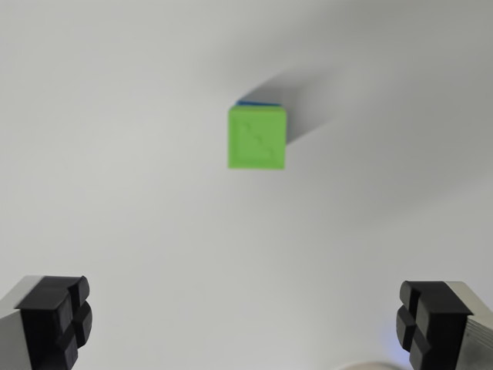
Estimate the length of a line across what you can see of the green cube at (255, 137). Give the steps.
Real size ≈ 5.2 cm
Edges: (229, 137), (285, 137)
Apparent size = 285 - 229 = 56 px
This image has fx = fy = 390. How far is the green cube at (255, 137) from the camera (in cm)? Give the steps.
Depth = focal length * real size / apparent size = 390 * 5.2 / 56 = 36.2 cm
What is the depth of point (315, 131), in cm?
46.1
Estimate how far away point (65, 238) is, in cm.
50.2
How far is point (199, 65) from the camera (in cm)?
44.1
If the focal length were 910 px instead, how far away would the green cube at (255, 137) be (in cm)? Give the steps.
Depth = focal length * real size / apparent size = 910 * 5.2 / 56 = 84.5 cm
